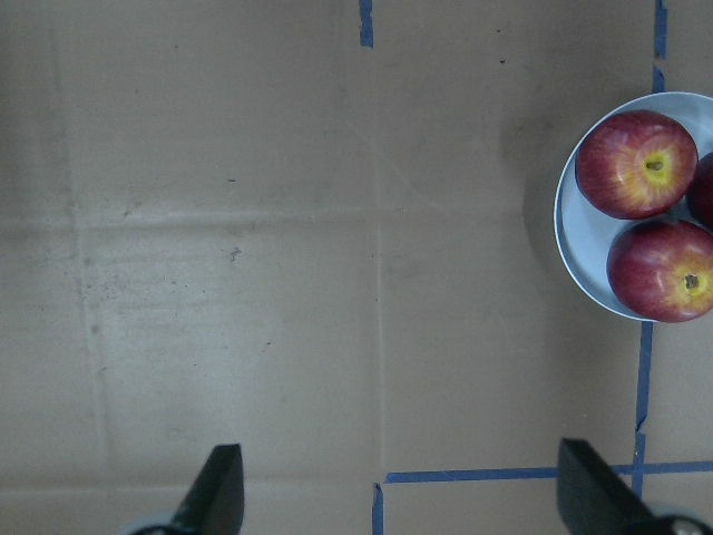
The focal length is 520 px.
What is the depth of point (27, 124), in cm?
41.4
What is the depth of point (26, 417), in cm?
45.1
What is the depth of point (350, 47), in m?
0.405
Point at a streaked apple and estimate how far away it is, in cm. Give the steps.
Position in the image: (635, 164)
Endpoints: (636, 110), (636, 219)
Size in pixels = 219 - 110 = 109 px
Real size ≈ 7.5 cm
Distance from the camera = focal length * real size / size in pixels = 520 * 7.5 / 109 = 35.8 cm
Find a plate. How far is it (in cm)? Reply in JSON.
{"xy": [585, 233], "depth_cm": 41.8}
